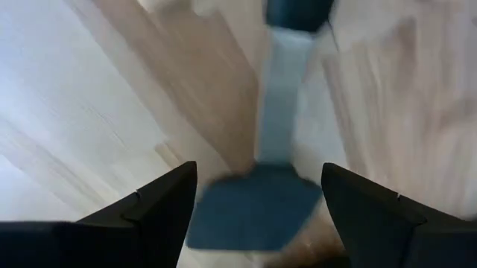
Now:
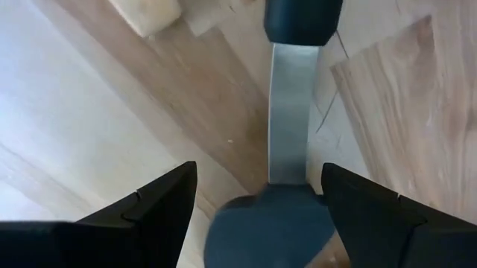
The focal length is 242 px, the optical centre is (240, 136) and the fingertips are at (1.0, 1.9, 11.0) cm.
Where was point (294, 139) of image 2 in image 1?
[283, 124]
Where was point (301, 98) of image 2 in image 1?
[292, 85]
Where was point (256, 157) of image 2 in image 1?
[243, 136]
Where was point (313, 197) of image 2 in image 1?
[297, 178]
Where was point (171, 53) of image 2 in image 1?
[171, 31]
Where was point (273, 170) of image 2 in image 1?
[261, 152]
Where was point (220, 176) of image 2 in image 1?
[208, 155]
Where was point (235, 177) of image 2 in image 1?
[221, 156]
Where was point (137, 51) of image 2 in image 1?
[138, 25]
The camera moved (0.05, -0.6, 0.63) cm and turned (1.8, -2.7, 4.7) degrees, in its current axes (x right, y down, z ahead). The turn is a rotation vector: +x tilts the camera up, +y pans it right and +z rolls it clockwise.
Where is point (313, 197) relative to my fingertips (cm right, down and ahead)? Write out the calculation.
In image 1: (297, 178)
Lens distortion: small
Corrected for the turn = (297, 178) rotated by (-1.8, 2.7, -4.7) degrees = (313, 181)
Shift in y = 181 - 197 = -16 px
Pixels from centre = 181 - 136 = 45 px
Depth = (focal length * move down - pixels from centre * move ahead) / shift = (242 * (-0.6) - 45 * 0.63) / (-16) = (-145.2 - 28.35) / (-16) = -173.55 / (-16) = 10.8 cm
Right of the camera = (x - centre x) * depth / focal length = (313 - 240) * 10.8 / 242 = 3.3 cm
Down from the camera = (y - centre y) * depth / focal length = (197 - 136) * 10.8 / 242 = 2.7 cm
Offset = (right, down, depth) - fingertips = (3.3, 2.7, 10.8) - (1.0, 1.9, 11.0) = (2.3, 0.8, -0.2) cm
Between the fingers? maybe
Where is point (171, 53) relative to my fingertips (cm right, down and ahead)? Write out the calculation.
In image 1: (171, 31)
Lens distortion: small
Corrected for the turn = (171, 31) rotated by (-1.8, 2.7, -4.7) degrees = (176, 47)
Shift in y = 47 - 53 = -6 px, too small to triangulate
Depth by eye ≈ 10.3 cm
Right of the camera = (x - centre x) * depth / focal length = (171 - 240) * 10.3 / 242 = -2.9 cm
Down from the camera = (y - centre y) * depth / focal length = (53 - 136) * 10.3 / 242 = -3.5 cm
Offset = (right, down, depth) - fingertips = (-2.9, -3.5, 10.3) - (1.0, 1.9, 11.0) = (-3.9, -5.4, -0.7) cm
Between the fingers? no
